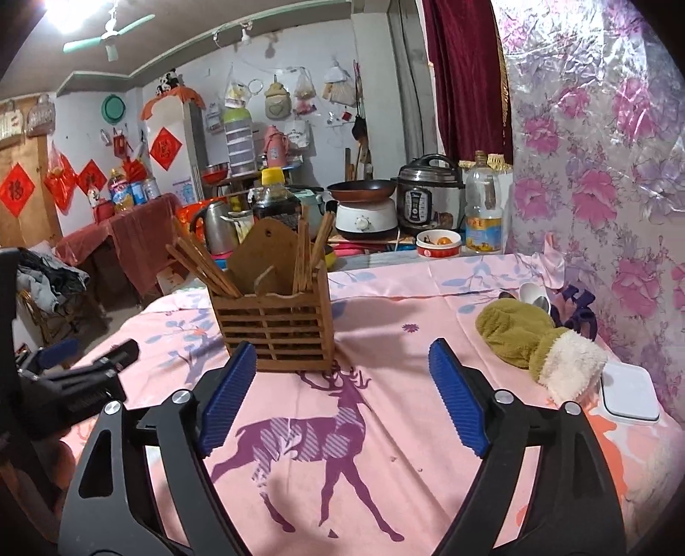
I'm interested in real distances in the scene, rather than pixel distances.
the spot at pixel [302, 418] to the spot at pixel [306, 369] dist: 79 mm.
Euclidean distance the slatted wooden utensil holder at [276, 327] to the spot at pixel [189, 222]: 2004 mm.
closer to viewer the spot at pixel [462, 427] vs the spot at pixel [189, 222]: The spot at pixel [462, 427].
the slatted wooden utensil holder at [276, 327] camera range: 310 mm.
